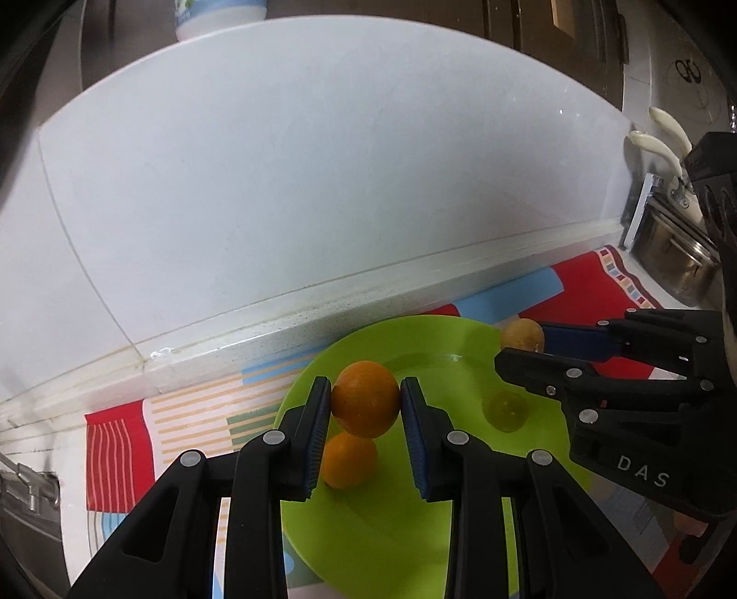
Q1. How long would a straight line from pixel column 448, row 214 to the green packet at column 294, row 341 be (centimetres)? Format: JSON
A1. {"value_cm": null}

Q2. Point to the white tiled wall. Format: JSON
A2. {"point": [323, 184]}

